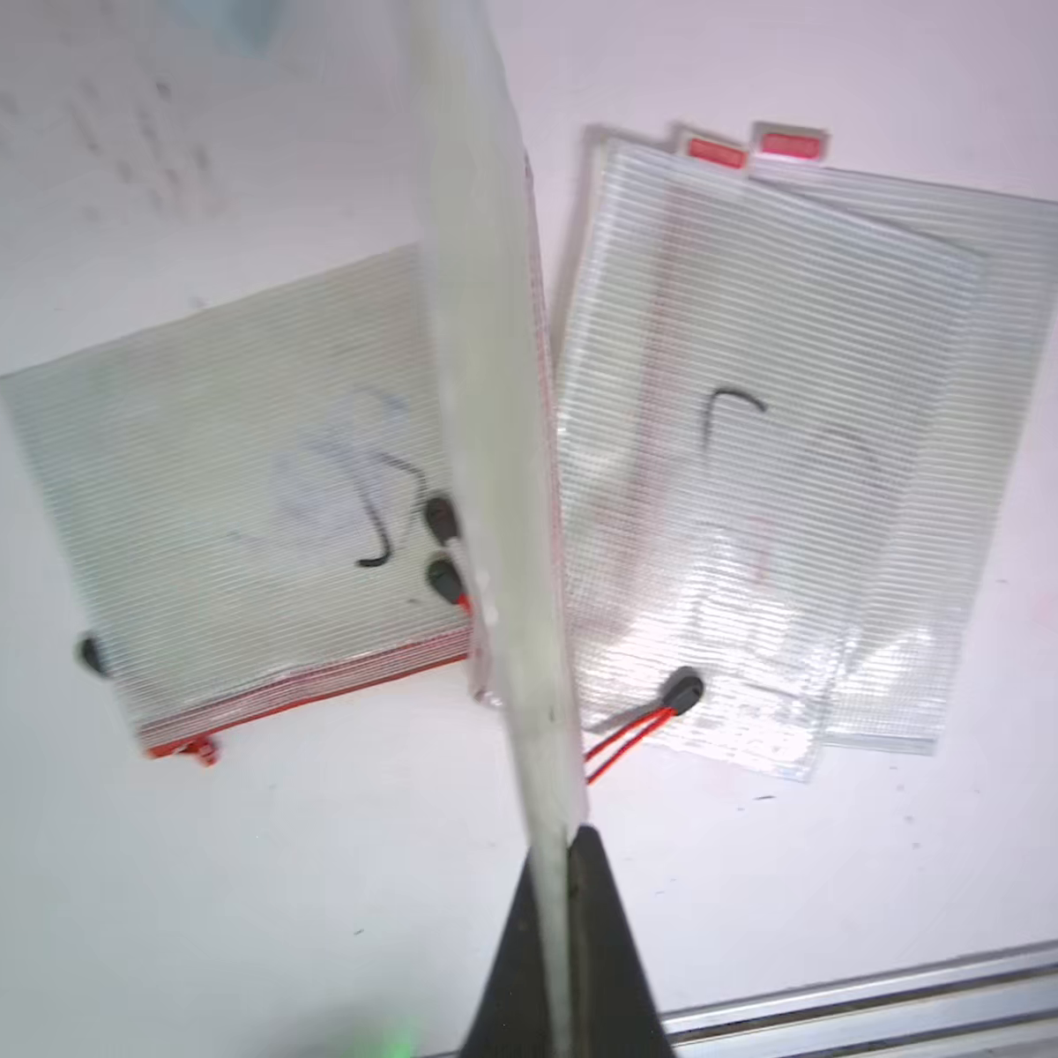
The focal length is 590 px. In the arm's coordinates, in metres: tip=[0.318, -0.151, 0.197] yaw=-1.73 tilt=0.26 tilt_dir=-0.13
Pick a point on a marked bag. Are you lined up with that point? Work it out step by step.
Marked bag: pixel (246, 513)
Spot straight below the gripper: (572, 817)
Gap right in the image ≈ -0.155 m
Gap up in the image ≈ 0.016 m
Image right, in the arm's axes = (cos(yaw), sin(yaw)) = (cos(-1.73), sin(-1.73)) = (-0.159, -0.987)
Image up, in the arm's axes = (-sin(yaw), cos(yaw)) = (0.987, -0.159)
Move = gap right · image right + gap up · image up = -0.155 · (-0.159, -0.987) + 0.016 · (0.987, -0.159) = (0.040, 0.150) m
Goal = tip + move = (0.318, -0.151) + (0.040, 0.150) = (0.358, -0.001) m
Distance to move = √(0.040² + 0.150²) = 0.155 m
Lined up (within 0.02 m)? 0.155 ≥ 0.02, so no
